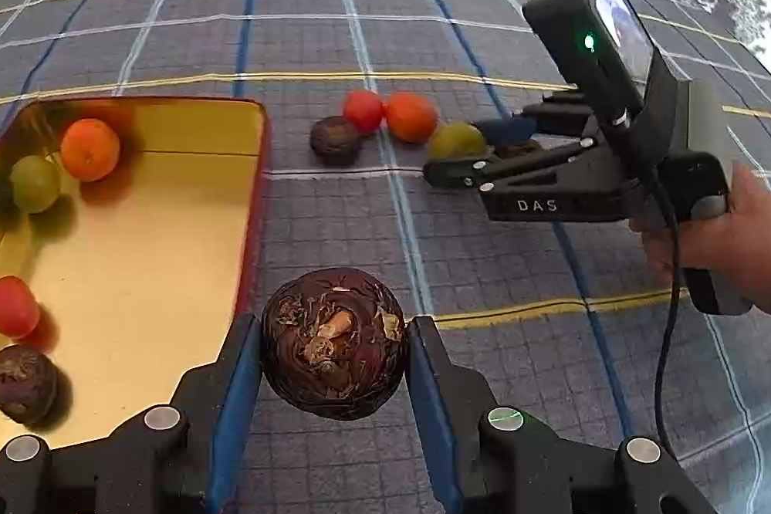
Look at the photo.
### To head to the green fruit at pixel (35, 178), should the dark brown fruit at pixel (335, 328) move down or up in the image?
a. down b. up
b

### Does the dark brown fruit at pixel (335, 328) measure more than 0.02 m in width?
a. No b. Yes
b

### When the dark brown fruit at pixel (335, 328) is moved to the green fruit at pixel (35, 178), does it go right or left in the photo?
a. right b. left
b

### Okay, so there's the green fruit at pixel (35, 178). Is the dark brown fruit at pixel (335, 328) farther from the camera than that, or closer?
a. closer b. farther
a

